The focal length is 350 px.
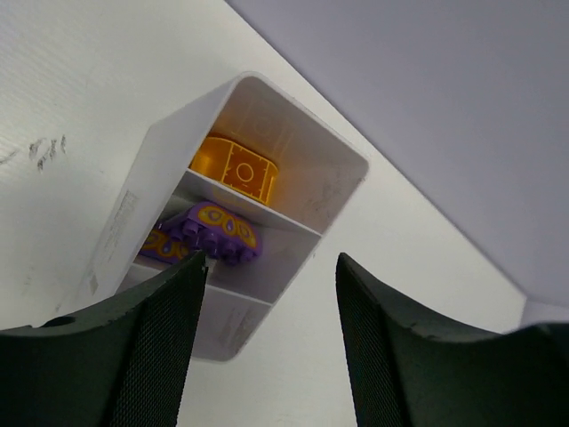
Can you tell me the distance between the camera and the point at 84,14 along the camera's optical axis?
22.6 centimetres

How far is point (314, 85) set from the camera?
1.135 ft

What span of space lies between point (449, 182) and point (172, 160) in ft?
1.168

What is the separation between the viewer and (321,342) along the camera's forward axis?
376 millimetres

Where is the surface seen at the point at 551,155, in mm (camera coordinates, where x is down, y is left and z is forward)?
(-53, -237, 303)

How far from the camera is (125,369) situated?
0.076 metres

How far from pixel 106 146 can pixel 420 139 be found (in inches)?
11.59

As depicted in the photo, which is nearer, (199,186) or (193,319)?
(193,319)

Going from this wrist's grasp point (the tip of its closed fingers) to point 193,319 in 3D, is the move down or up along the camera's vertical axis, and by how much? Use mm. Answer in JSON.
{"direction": "down", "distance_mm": 21}

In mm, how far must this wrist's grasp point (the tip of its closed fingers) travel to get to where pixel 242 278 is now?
112

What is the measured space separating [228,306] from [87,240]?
109mm

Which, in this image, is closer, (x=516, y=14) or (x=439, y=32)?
(x=516, y=14)

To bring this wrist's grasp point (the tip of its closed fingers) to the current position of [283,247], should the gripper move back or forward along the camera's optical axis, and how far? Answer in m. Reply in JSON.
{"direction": "forward", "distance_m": 0.085}

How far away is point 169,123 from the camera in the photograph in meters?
0.210

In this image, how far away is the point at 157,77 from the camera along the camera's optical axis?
256mm

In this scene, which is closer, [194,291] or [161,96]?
[194,291]

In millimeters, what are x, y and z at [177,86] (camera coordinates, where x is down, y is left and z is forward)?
(-99, 81, 265)

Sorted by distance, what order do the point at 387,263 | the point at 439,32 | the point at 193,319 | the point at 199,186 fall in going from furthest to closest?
1. the point at 387,263
2. the point at 439,32
3. the point at 199,186
4. the point at 193,319

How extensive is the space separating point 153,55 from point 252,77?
142 mm

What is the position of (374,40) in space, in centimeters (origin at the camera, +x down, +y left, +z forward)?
(-13.5, -7.0, 26.5)

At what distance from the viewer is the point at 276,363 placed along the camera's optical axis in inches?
13.45

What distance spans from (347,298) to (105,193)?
19.4 cm

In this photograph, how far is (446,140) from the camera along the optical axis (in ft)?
1.134

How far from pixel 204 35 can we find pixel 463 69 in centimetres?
20.1

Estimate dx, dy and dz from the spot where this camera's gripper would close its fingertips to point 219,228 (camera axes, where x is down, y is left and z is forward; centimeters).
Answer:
(-1.0, 3.6, 7.6)

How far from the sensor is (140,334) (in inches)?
3.31

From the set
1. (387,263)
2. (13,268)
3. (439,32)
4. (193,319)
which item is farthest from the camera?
(387,263)
